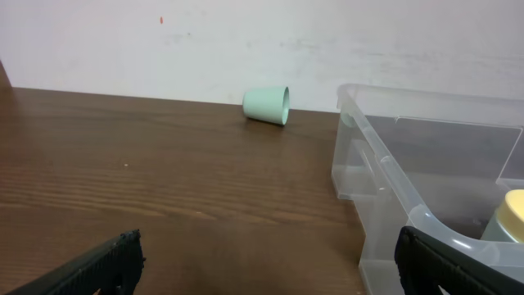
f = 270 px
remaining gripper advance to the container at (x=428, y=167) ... 290 millimeters
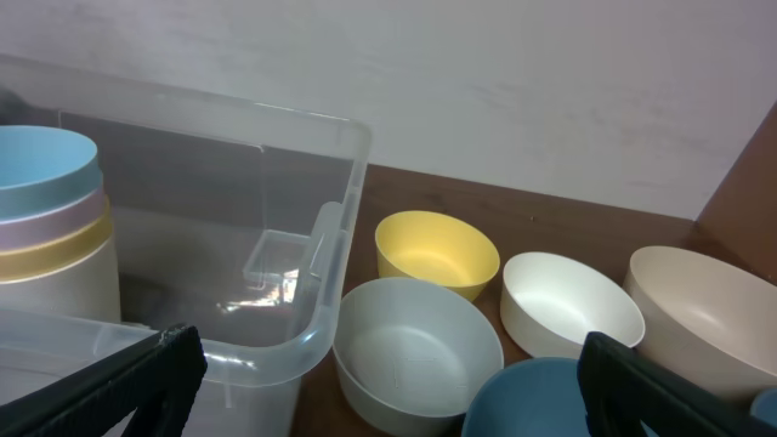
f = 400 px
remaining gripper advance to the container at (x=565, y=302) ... 244 millimeters
